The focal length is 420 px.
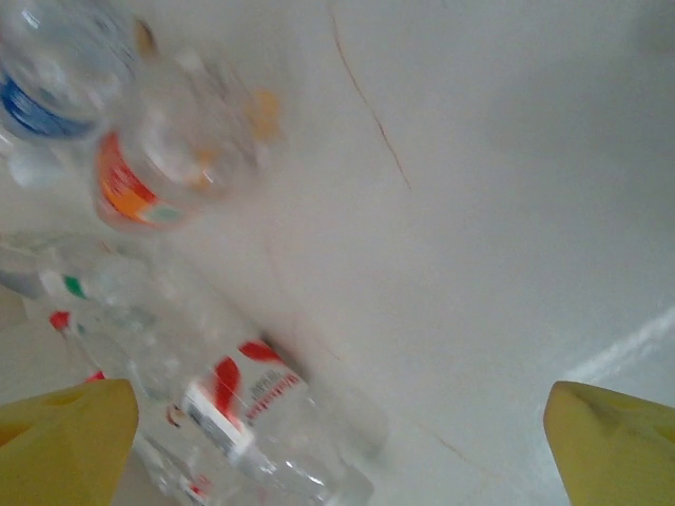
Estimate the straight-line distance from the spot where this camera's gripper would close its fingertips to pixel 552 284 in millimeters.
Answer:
94

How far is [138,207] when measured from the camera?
188 millimetres

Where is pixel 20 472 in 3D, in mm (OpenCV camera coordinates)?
(-48, 33, 62)

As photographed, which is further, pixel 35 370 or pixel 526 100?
pixel 35 370

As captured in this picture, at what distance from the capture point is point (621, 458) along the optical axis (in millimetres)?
71

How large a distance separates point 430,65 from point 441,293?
0.090 meters

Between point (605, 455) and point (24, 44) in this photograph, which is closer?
point (605, 455)

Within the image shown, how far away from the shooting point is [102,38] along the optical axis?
0.606 feet

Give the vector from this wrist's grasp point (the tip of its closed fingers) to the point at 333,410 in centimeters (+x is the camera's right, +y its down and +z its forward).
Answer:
(-0.2, 7.0, 17.9)

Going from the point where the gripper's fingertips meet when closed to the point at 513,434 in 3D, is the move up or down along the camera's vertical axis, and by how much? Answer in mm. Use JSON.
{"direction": "down", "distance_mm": 50}

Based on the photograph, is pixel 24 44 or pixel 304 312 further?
pixel 304 312

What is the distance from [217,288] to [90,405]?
0.215m

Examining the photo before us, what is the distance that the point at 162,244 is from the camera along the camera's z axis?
1.017 feet

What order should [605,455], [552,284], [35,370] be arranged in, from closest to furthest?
[605,455]
[552,284]
[35,370]

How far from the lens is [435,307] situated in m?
0.182

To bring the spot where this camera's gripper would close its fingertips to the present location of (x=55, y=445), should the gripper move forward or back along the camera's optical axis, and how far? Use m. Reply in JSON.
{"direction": "back", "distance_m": 0.025}

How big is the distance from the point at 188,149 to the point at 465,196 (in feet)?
0.336

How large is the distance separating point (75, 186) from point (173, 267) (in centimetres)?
13.3

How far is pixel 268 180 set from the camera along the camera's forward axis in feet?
0.686

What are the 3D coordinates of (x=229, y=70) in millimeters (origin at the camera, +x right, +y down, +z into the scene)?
(-49, -85, 191)

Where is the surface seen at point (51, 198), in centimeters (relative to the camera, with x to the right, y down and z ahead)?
(-28.6, -5.5, 41.2)

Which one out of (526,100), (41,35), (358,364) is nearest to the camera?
(526,100)

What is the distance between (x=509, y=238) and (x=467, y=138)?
1.52 inches

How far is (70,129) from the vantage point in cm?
22.6

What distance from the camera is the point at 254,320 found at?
0.921ft

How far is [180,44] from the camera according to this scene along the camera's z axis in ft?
0.665

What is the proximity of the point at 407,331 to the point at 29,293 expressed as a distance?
37.6 centimetres
